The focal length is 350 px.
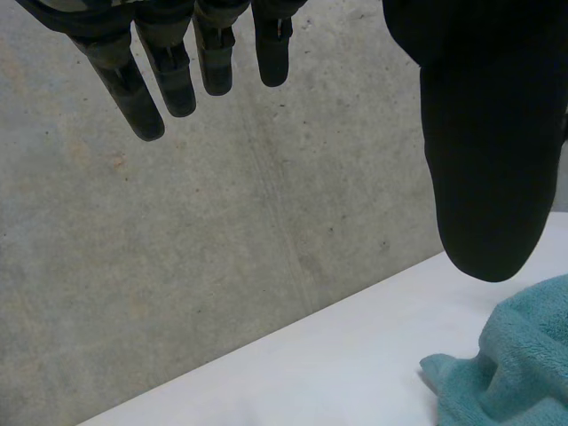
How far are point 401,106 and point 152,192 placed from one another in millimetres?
565

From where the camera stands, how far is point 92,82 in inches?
23.09

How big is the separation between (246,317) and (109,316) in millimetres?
247

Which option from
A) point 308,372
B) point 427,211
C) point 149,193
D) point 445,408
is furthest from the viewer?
point 427,211

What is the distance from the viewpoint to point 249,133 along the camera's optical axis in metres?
0.676

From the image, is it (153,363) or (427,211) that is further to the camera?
(427,211)

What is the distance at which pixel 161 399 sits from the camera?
0.595m

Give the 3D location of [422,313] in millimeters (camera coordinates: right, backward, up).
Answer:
(247, -621, -175)

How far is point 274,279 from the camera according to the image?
0.705 metres

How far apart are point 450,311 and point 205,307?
1.457 feet

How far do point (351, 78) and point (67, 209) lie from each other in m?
0.604

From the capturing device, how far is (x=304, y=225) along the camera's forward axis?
721 mm

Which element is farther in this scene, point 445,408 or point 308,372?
point 308,372

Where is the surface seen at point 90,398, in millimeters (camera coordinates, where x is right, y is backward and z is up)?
(-342, -606, -322)

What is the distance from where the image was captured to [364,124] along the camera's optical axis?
0.756m

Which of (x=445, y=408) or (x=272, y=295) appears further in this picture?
(x=272, y=295)

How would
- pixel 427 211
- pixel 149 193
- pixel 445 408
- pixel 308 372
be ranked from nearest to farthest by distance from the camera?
pixel 445 408
pixel 308 372
pixel 149 193
pixel 427 211

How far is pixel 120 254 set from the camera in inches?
24.10

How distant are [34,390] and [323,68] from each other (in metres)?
0.793

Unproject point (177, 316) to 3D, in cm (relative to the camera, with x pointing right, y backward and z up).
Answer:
(-19.9, -64.8, -18.7)

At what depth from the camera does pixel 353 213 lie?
2.479ft

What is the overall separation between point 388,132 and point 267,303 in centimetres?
45.6

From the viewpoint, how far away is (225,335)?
0.678m
